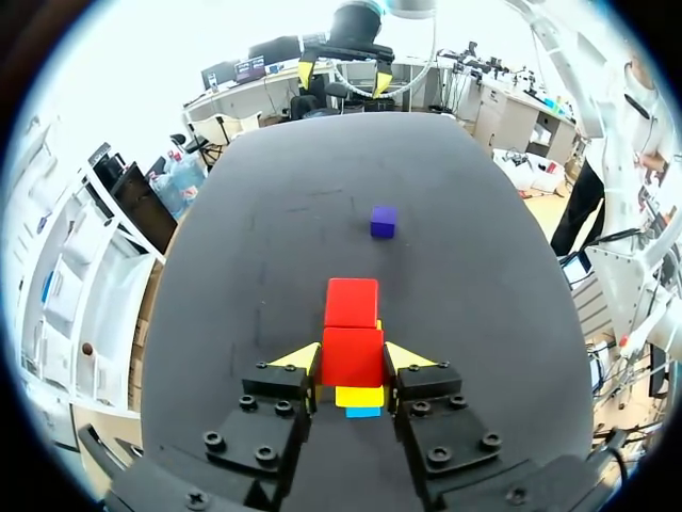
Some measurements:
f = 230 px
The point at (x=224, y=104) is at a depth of 85.5in.
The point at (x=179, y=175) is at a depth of 52.9in.
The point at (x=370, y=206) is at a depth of 13.4in.
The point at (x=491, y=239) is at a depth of 11.6in.
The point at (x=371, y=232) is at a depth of 11.8in.
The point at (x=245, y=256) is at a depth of 11.8in.
